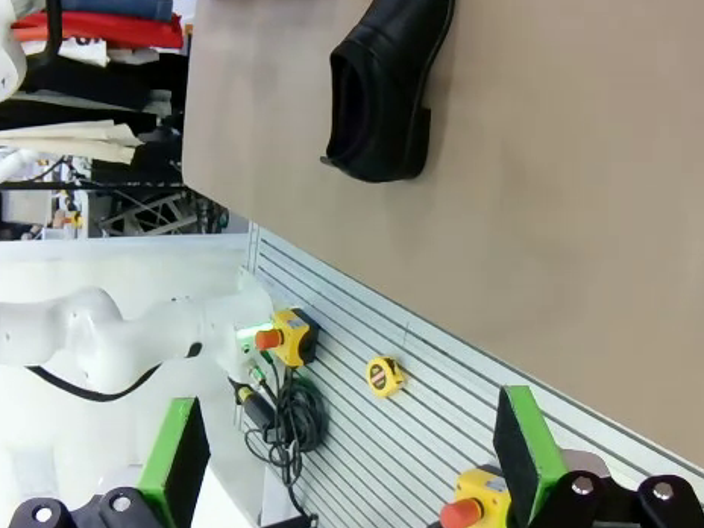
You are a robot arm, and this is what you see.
Operator: Please determine how far apart the spot at (276, 440) and the spot at (401, 20) are. (in centimetres)
Robot: 85.2 cm
Operator: Please determine how far apart the spot at (369, 480) and the spot at (246, 67) are. (in centimetres)
Robot: 72.3 cm
Operator: Please determine how far apart the spot at (117, 103) and the spot at (594, 405) are. (in centimetres)
Robot: 183.9 cm
